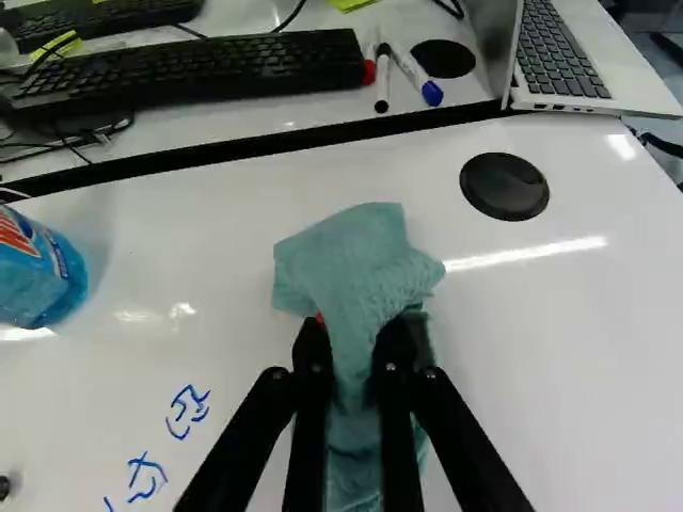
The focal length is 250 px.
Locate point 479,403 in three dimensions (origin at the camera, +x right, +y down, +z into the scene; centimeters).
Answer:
(9.5, 10.2, 18.7)

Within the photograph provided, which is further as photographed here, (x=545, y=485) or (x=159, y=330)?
(x=159, y=330)

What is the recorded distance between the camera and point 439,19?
1.273ft

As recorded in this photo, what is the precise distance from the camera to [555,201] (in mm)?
257

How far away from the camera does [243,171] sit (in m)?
0.279

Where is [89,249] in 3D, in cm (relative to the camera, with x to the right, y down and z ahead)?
(-25.5, -1.6, 24.3)

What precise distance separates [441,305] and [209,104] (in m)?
0.363

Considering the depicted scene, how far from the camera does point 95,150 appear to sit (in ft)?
0.947

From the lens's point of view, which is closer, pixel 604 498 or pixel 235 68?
pixel 604 498

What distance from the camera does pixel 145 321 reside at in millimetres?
214

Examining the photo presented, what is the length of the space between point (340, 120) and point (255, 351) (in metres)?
0.271

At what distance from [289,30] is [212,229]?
1.153 ft

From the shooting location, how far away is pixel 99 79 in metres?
0.293

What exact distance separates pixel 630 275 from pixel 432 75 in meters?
0.316

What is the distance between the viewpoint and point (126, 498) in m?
0.165

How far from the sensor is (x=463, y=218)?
0.251m

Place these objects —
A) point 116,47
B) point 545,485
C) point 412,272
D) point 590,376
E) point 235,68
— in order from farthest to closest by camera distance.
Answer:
point 116,47 > point 235,68 > point 590,376 > point 545,485 > point 412,272

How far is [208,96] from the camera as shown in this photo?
307mm

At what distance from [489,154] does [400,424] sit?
29.2 centimetres

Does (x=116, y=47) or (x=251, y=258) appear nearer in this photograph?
(x=251, y=258)

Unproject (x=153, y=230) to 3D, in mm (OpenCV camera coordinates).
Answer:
(-195, -34, 250)

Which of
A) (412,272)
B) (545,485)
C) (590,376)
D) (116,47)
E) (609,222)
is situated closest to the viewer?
(412,272)

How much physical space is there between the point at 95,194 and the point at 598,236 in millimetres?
516
